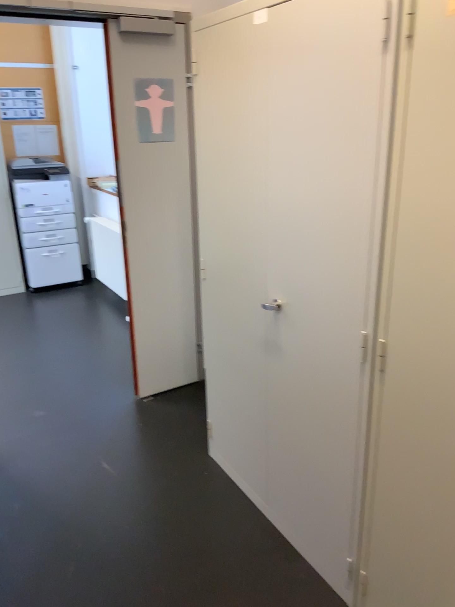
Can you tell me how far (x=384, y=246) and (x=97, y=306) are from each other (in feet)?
11.9

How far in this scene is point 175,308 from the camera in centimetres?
300

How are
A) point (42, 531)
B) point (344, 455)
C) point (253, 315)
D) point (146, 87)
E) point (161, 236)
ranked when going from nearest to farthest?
point (344, 455) < point (253, 315) < point (42, 531) < point (146, 87) < point (161, 236)

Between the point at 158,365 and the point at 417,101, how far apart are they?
225cm

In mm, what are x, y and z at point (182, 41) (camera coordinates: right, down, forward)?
(-224, -1301, 2506)

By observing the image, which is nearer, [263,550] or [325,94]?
[325,94]

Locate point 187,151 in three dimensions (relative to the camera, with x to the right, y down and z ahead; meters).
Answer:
(-0.22, -0.82, 2.73)

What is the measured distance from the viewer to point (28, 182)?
4.76 m

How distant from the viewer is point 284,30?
141 centimetres

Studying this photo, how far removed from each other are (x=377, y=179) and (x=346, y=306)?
0.36m

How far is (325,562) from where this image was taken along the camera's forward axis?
175 centimetres

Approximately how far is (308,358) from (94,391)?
1.86 metres

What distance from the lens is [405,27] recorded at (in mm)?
1078

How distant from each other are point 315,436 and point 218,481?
0.79m

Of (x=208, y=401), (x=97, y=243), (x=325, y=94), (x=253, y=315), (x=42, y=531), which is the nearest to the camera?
(x=325, y=94)

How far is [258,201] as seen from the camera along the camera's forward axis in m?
1.69

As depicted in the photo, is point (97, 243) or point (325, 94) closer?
point (325, 94)

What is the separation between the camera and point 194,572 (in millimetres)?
1846

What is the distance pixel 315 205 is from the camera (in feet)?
4.74

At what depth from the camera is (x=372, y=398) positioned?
1.40 metres

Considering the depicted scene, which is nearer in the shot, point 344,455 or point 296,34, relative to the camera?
point 296,34

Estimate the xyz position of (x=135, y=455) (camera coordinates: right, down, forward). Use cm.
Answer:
(-45, 74, 249)

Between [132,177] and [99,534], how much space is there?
1.67 metres
